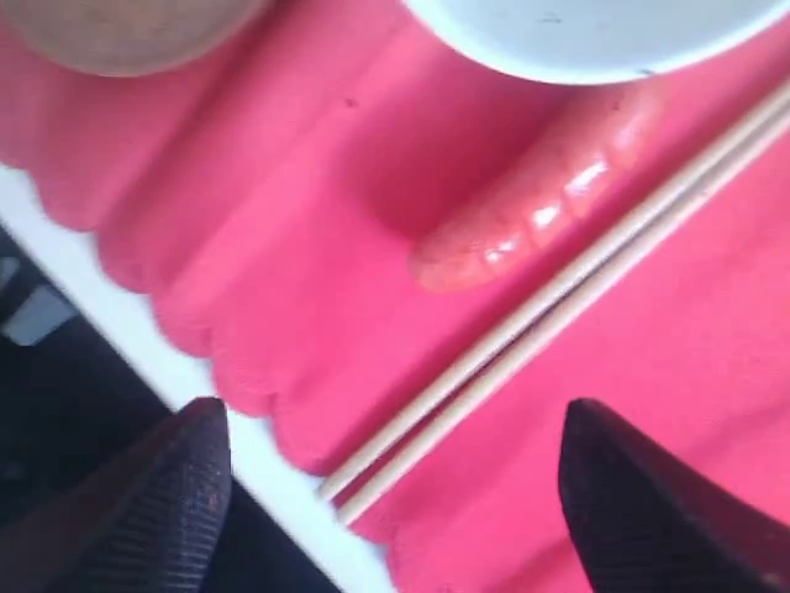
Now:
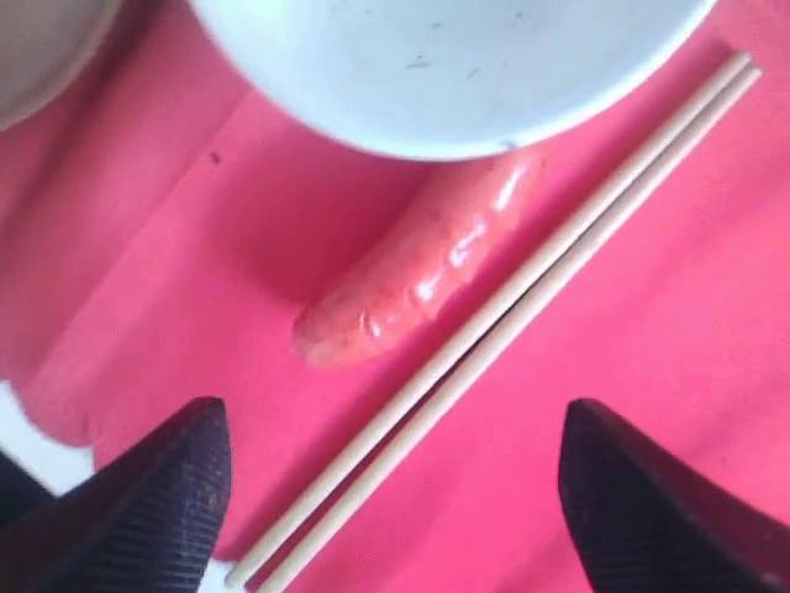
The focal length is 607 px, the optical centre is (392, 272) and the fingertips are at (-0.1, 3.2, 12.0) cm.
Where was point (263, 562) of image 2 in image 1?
[350, 480]
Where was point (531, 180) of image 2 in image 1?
[652, 124]
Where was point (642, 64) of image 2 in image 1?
[771, 10]
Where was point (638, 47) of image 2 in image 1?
out of view
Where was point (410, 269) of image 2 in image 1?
[528, 200]
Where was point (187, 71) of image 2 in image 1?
[343, 18]
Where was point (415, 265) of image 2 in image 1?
[533, 196]
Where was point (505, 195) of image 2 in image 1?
[626, 136]
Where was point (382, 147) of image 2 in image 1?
[518, 73]
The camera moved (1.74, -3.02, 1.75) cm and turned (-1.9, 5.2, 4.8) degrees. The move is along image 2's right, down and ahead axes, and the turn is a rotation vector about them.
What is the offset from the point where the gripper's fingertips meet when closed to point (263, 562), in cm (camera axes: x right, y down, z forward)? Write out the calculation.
In image 1: (350, 480)
Lens distortion: small
With the camera's turn undone = (350, 480) rotated by (1.9, -5.2, -4.8) degrees = (312, 465)
Disparity in y = 465 - 562 = -97 px
Pixels from centre = 465 - 272 = 193 px
Depth = (focal length * move down - pixels from centre * move ahead) / disparity = (607 * (-3.02) - 193 * 1.75) / (-97) = (-1833.14 - 337.75) / (-97) = -2170.89 / (-97) = 22.4 cm
Right of the camera = (x - centre x) * depth / focal length = (263 - 392) * 22.4 / 607 = -4.8 cm
Down from the camera = (y - centre y) * depth / focal length = (562 - 272) * 22.4 / 607 = 10.7 cm
Offset = (right, down, depth) - fingertips = (-4.8, 10.7, 22.4) - (-0.1, 3.2, 12.0) = (-4.7, 7.5, 10.4) cm
Between the fingers? no
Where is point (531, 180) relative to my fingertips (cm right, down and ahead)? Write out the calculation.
In image 1: (652, 124)
Lens distortion: small
With the camera's turn undone = (652, 124) rotated by (1.9, -5.2, -4.8) degrees = (578, 89)
Disparity in y = 89 - 180 = -91 px
Pixels from centre = 89 - 272 = -183 px
Depth = (focal length * move down - pixels from centre * move ahead) / disparity = (607 * (-3.02) - (-183) * 1.75) / (-91) = (-1833.14 - (-320.25)) / (-91) = -1512.89 / (-91) = 16.6 cm
Right of the camera = (x - centre x) * depth / focal length = (531 - 392) * 16.6 / 607 = 3.8 cm
Down from the camera = (y - centre y) * depth / focal length = (180 - 272) * 16.6 / 607 = -2.5 cm
Offset = (right, down, depth) - fingertips = (3.8, -2.5, 16.6) - (-0.1, 3.2, 12.0) = (3.9, -5.7, 4.6) cm
Between the fingers? no
